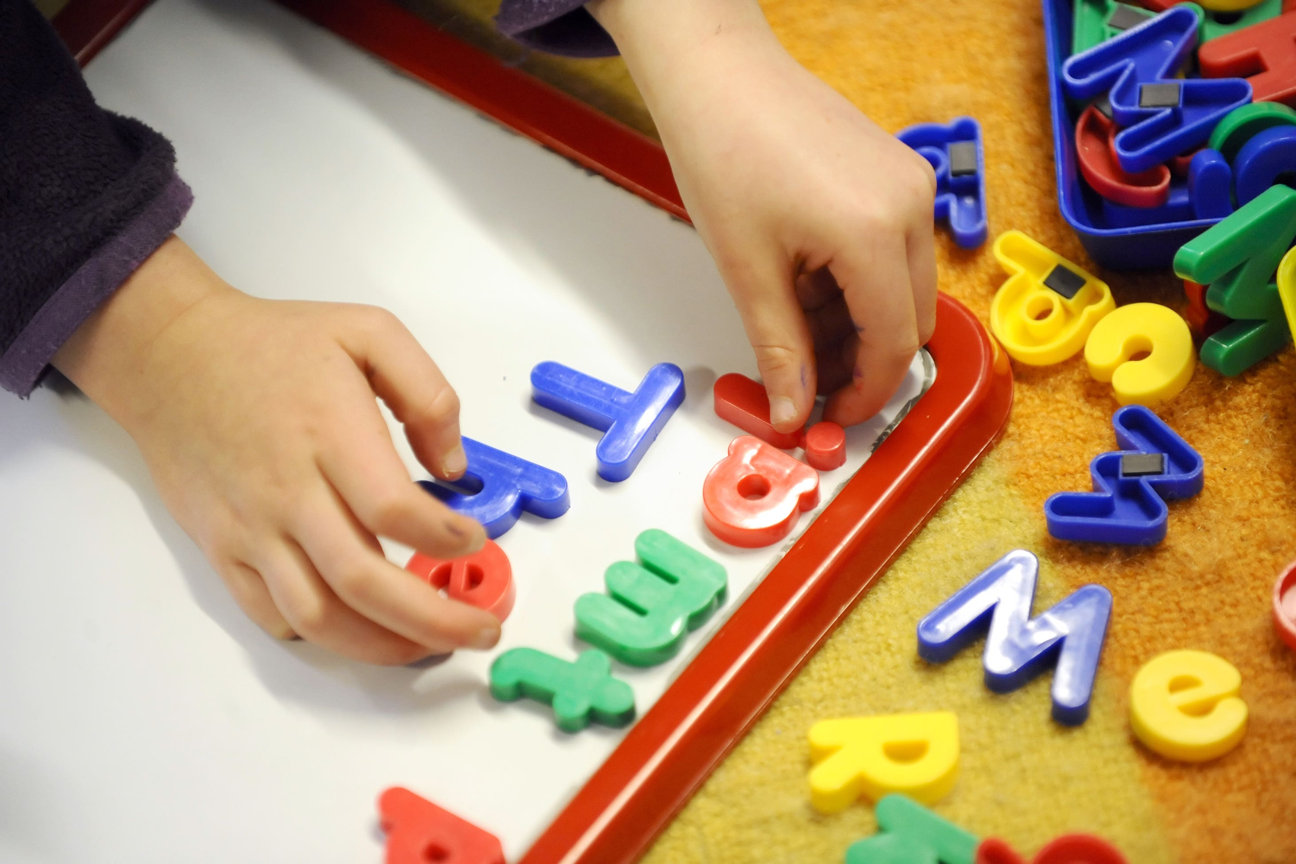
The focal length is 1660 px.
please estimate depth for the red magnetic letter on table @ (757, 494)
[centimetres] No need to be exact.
37 cm or so.

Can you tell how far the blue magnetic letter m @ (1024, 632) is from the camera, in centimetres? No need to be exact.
The depth is 35 cm.

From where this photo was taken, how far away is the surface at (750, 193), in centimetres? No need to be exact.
Maybe 36 cm.

